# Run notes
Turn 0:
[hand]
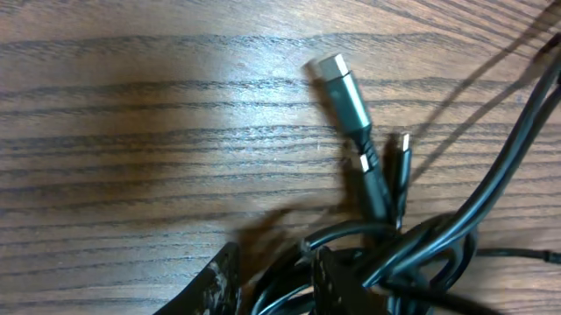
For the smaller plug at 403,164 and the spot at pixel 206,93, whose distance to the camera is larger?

The smaller plug at 403,164.

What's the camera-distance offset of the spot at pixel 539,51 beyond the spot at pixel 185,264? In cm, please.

Around 3.5 centimetres.

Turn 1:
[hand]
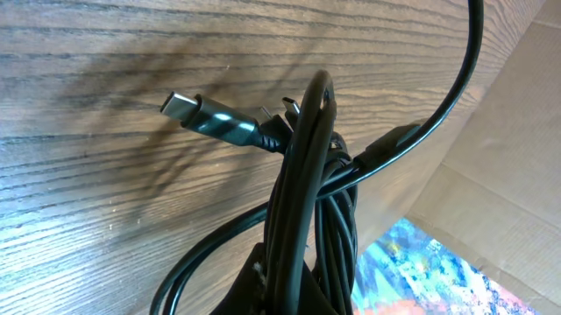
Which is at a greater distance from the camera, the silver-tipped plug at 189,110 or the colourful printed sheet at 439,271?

The colourful printed sheet.

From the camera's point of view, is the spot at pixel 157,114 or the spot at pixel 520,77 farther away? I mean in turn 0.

The spot at pixel 520,77.

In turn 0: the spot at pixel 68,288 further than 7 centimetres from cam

Yes.

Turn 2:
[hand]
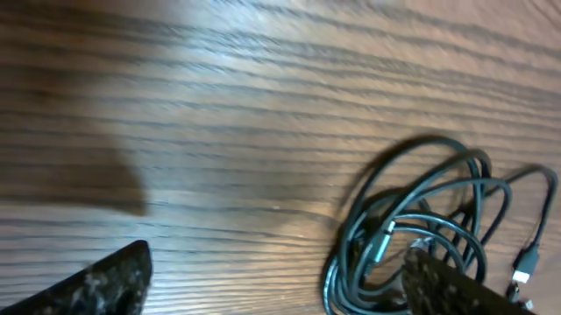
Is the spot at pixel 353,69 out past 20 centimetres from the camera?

No.

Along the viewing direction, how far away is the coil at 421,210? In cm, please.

Around 16.4 centimetres.

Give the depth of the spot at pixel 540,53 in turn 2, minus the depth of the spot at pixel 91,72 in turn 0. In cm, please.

6.8 centimetres.

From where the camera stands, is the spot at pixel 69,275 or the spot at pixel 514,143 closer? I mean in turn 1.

The spot at pixel 69,275.

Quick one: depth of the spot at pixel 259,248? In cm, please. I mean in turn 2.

Around 13.7 centimetres.

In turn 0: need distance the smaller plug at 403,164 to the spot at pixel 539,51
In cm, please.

Around 9.9 centimetres.

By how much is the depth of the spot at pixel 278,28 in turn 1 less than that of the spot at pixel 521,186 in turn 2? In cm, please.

8.6 centimetres.

